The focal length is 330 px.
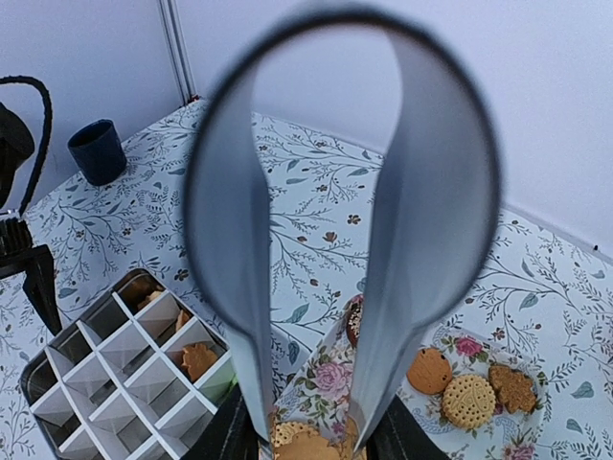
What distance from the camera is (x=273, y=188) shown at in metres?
0.44

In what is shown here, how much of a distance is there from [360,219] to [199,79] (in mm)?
543

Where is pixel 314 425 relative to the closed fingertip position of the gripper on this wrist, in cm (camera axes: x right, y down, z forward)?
(0.4, 10.5, 13.5)

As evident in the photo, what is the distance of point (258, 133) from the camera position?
1.801 ft

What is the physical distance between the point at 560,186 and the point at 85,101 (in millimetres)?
842

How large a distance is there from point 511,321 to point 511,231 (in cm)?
13.3

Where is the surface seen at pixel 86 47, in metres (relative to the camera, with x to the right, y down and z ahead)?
(-0.440, -0.360, 0.478)

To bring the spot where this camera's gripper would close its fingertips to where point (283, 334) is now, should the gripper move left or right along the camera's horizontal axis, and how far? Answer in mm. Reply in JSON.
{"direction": "left", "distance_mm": 23}

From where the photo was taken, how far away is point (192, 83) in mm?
709

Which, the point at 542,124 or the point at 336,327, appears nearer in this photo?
the point at 336,327

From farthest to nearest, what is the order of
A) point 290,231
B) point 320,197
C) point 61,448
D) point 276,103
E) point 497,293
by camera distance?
point 276,103, point 320,197, point 290,231, point 497,293, point 61,448

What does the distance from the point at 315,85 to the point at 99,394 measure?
519mm

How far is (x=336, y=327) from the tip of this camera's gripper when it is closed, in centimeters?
19.4

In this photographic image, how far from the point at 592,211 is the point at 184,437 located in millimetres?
536

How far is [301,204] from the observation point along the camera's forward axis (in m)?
0.42

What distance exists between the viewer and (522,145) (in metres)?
0.35

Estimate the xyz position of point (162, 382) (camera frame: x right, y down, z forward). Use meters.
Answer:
(-0.123, 0.131, 0.237)

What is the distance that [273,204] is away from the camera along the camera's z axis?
1.375ft

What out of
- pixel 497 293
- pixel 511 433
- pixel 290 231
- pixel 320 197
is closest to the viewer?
pixel 511 433

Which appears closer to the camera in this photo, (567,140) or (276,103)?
(567,140)

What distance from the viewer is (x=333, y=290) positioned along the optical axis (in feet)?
1.06

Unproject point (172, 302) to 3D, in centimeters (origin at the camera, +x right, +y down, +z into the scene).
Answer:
(-12.4, 6.8, 27.9)

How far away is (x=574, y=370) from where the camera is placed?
229mm

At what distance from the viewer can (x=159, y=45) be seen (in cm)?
61.0

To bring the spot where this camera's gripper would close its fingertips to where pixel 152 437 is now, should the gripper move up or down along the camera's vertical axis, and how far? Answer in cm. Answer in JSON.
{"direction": "down", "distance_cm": 9.9}

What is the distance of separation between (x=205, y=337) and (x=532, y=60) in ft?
1.48
